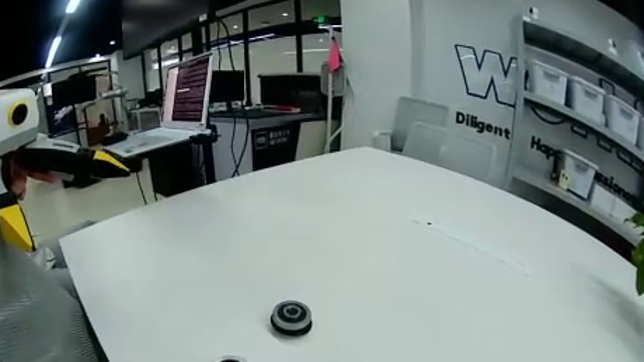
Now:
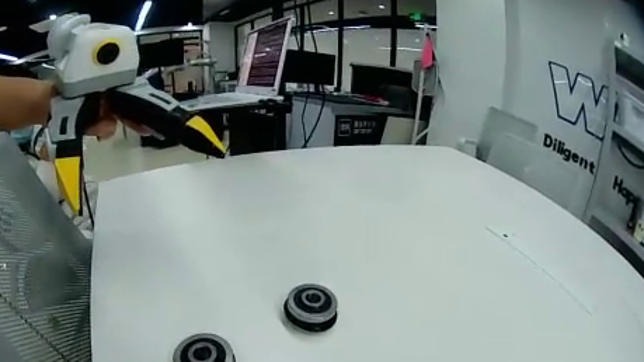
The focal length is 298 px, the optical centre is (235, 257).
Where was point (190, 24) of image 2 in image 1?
[98, 55]
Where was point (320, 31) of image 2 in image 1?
[226, 46]
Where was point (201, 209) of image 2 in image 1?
[169, 253]
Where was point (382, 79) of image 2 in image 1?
[291, 86]
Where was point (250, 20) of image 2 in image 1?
[156, 44]
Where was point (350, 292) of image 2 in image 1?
[314, 300]
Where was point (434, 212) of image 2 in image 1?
[364, 217]
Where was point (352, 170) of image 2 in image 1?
[285, 191]
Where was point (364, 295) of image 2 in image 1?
[325, 300]
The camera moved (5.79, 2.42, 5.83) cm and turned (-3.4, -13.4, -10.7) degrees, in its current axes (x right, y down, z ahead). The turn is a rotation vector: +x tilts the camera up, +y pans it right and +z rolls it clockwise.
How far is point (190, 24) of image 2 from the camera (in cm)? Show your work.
In image 1: (98, 55)
Lens distortion: too large to triangulate
Depth by eye ≈ 400.5 cm
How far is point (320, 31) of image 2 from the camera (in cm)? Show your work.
In image 1: (226, 46)
Lens distortion: too large to triangulate
Depth by eye ≈ 326.9 cm
